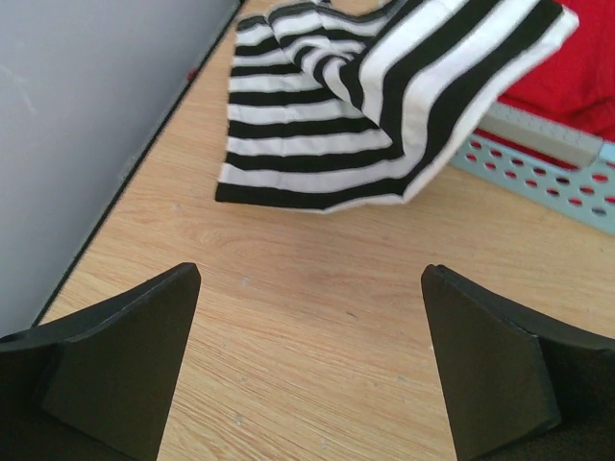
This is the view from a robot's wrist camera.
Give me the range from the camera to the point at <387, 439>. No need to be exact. roughly 0.22 m
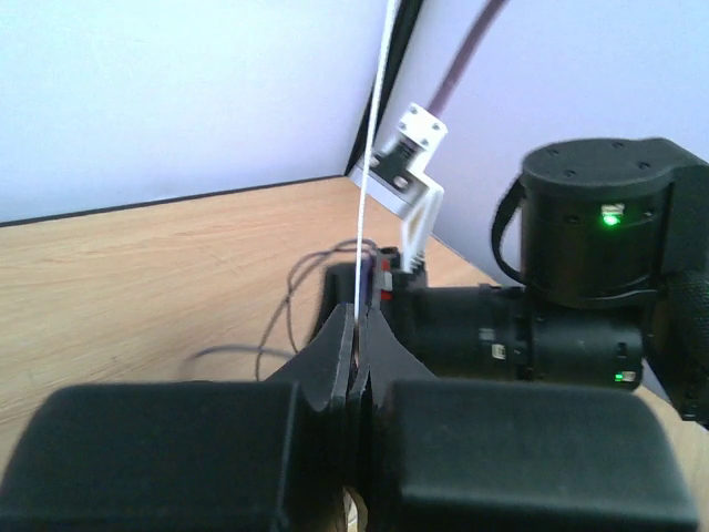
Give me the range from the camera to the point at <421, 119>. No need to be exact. roughly 0.21 m
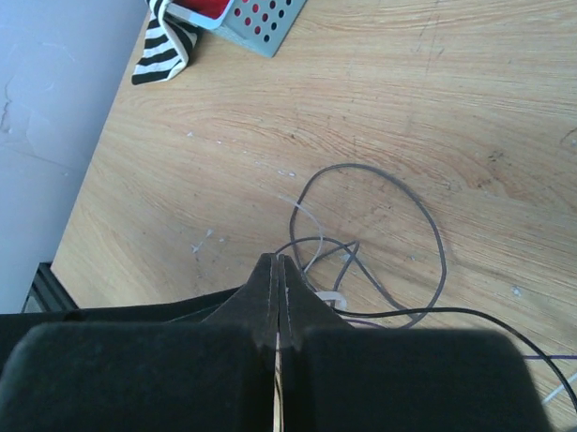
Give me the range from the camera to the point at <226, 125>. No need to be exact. roughly 0.45 m
